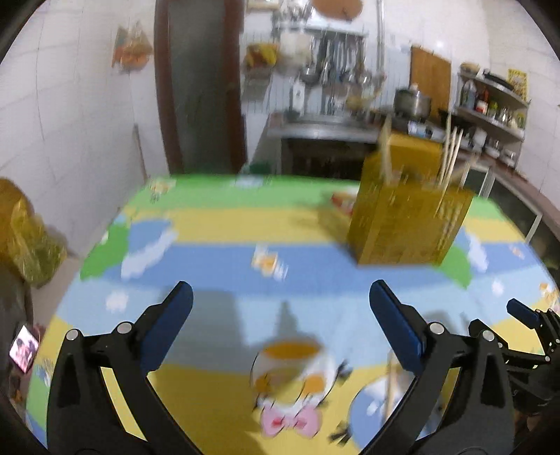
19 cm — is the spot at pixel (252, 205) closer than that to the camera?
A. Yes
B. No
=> B
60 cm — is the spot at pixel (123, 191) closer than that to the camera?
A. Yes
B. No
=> B
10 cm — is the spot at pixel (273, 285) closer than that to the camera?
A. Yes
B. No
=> B
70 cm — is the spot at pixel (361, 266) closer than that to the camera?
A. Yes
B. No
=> A
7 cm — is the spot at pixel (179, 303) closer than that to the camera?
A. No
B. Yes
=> A
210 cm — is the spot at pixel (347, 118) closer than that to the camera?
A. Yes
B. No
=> A
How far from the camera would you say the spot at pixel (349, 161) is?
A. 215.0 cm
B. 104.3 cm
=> B
